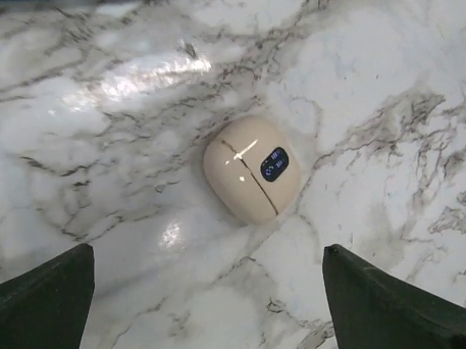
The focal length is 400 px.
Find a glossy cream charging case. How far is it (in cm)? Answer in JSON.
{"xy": [249, 161], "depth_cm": 19.6}
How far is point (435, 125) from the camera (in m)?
0.297
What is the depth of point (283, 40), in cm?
22.5
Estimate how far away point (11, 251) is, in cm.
16.9
